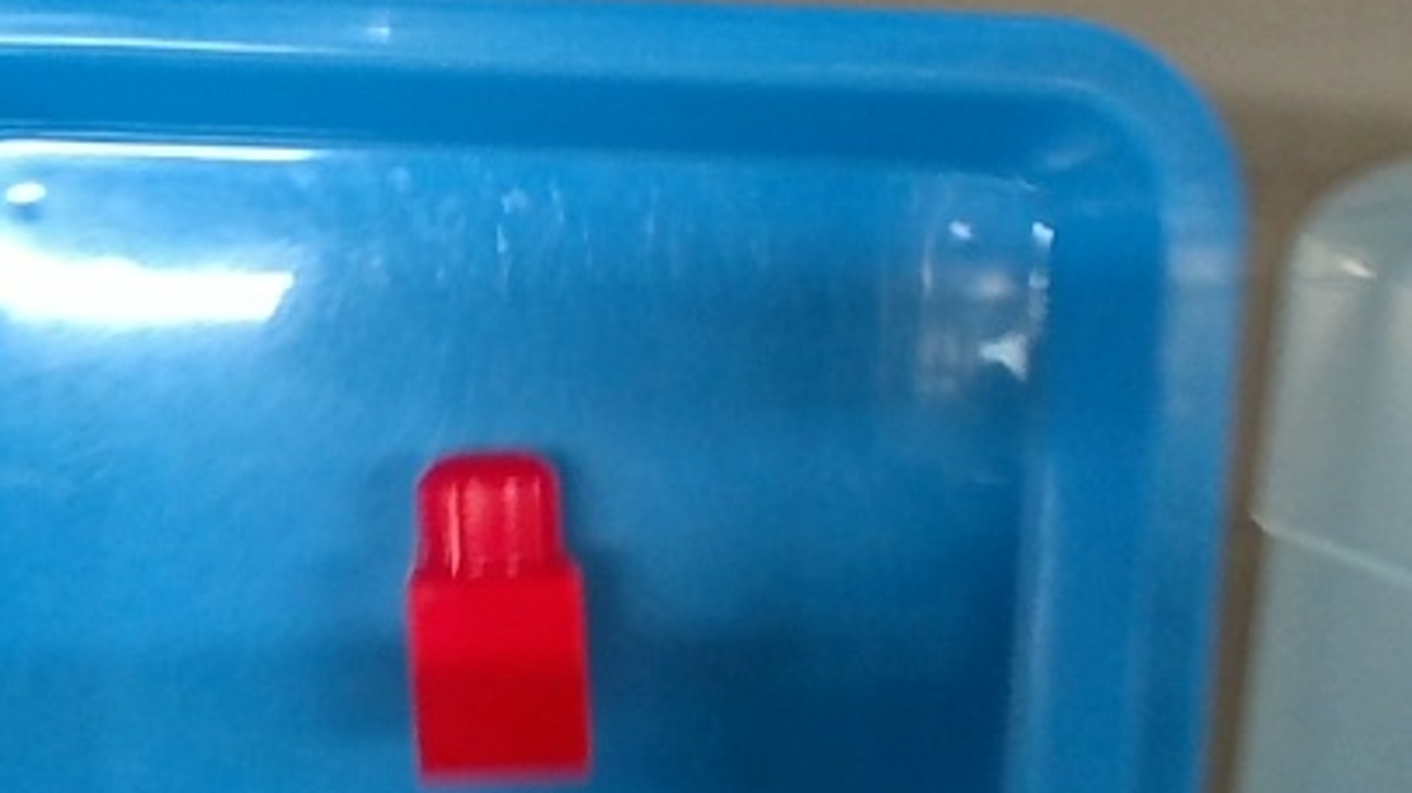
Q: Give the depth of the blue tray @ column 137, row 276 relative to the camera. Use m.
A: Estimated at 0.257 meters.
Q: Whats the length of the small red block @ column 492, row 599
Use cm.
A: 5.7 centimeters, roughly.
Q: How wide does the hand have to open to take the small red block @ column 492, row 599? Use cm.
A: The small red block @ column 492, row 599: about 3.0 centimeters.
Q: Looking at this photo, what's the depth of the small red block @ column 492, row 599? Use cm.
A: I'd say 23.3 centimeters.
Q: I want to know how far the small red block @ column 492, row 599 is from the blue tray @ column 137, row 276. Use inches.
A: I get 3.6 inches.
